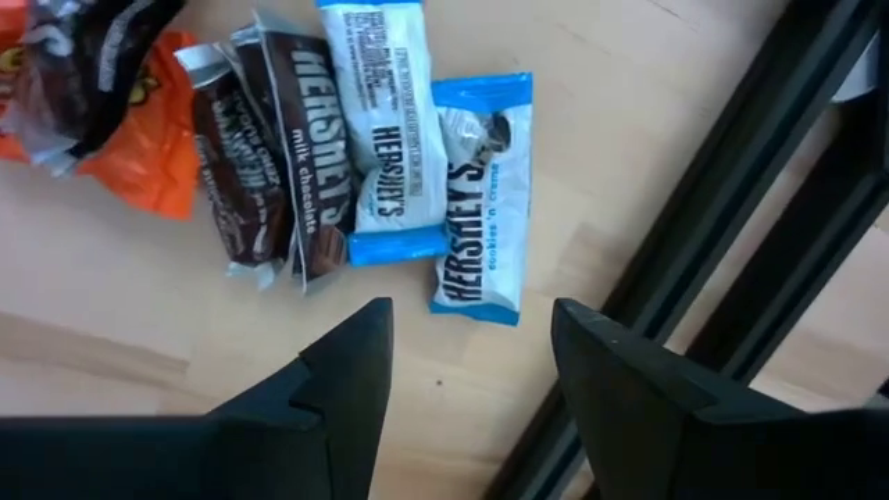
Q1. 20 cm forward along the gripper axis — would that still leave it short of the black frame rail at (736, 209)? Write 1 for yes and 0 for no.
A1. 0

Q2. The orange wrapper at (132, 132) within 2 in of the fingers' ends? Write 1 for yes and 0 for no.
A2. 0

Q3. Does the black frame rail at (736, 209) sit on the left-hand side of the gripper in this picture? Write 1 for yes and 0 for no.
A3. 0

